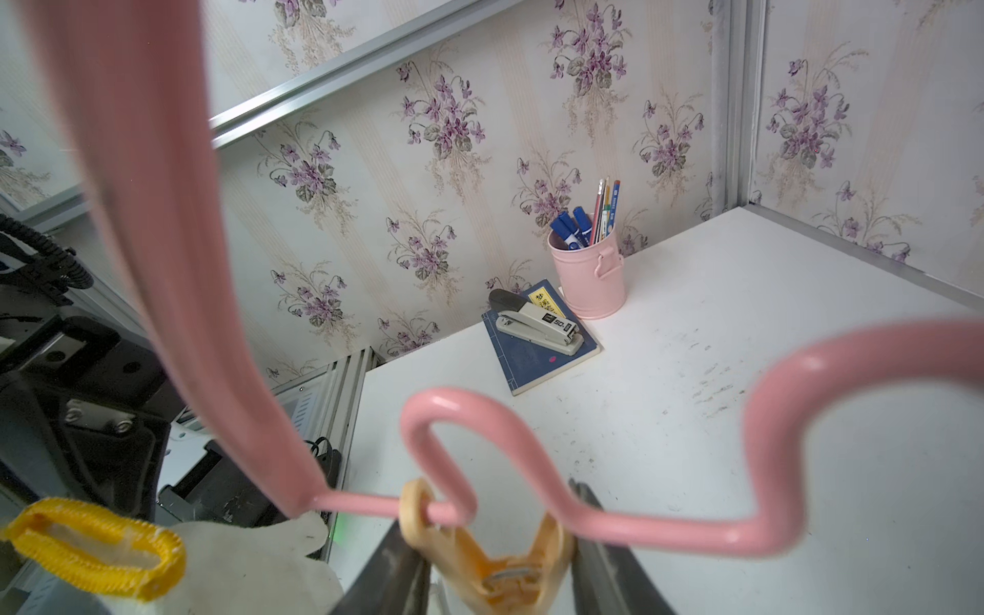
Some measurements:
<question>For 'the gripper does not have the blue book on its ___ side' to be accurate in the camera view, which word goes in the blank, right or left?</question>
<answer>Left.</answer>
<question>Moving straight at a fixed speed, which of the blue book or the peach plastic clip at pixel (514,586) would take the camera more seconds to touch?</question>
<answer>The blue book.</answer>
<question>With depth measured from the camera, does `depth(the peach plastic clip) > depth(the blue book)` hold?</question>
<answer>No.</answer>
